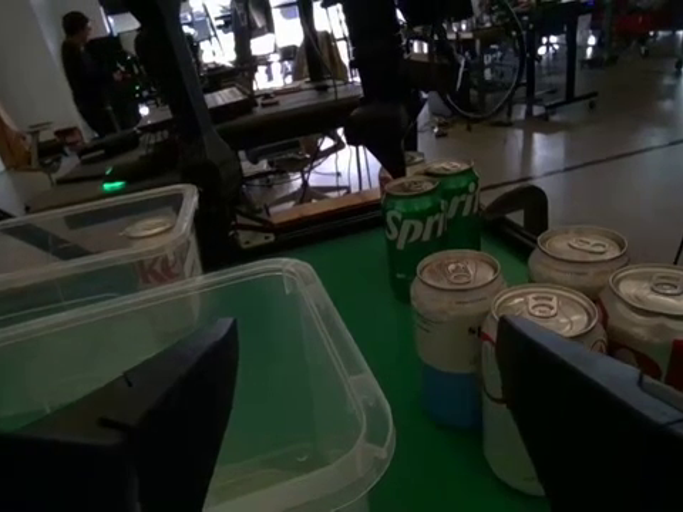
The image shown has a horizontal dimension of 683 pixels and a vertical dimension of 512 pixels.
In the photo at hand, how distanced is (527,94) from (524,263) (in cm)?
402.8

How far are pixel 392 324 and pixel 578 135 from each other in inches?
143.25

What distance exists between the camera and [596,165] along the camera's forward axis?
2994mm

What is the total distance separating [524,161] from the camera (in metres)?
3.258

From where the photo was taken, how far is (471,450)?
327 mm

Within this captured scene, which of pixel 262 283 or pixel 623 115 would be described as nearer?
pixel 262 283

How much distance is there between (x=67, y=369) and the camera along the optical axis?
0.953ft

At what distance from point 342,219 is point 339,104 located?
37.6 cm

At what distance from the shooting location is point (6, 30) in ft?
13.662

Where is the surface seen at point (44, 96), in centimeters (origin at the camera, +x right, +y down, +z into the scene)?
(-293.5, -158.3, 439.1)

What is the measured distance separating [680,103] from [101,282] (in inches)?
186.05

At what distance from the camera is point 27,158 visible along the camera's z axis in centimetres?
386.2

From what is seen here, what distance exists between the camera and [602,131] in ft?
11.647

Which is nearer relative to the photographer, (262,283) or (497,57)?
(262,283)

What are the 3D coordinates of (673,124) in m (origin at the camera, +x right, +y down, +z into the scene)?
(2.383, -0.945, 3.464)

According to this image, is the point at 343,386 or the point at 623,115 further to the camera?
the point at 623,115

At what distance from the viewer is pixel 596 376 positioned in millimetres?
76

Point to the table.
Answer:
[346,306]
